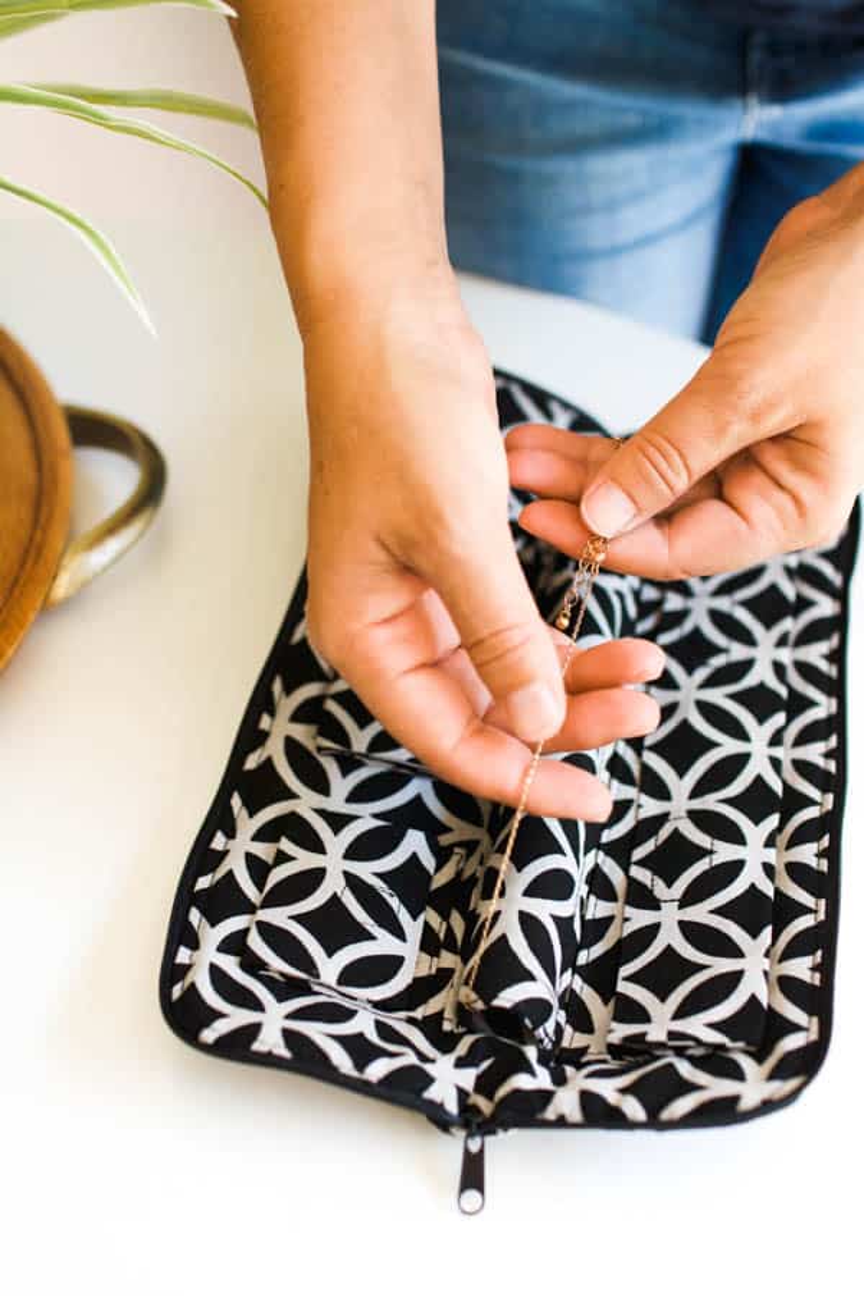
how wide would u say the metal zipper slider is
[cm]
0.7 cm
What does the metal zipper slider measure lengthwise?
[A] 10.2 cm
[B] 6.4 cm
[C] 2.5 cm
[D] 4.0 cm
C
I want to know how far the green plant leaf at (153, 101) is from the camera.
[A] 111.7 cm
[B] 54.1 cm
[C] 476.1 cm
[D] 230.6 cm
B
Is the metal zipper slider farther from the camera than the thin chain at (565, 618), or is it the other way around?
[A] the thin chain
[B] the metal zipper slider
A
What's the fabric pocket at (710, 822)'s width?
[A] 9.3 cm
[B] 4.4 cm
B
Distance of the fabric pocket at (710, 822) from the lens?
[A] 128.8 cm
[B] 27.1 cm
[C] 280.9 cm
[D] 59.1 cm
D
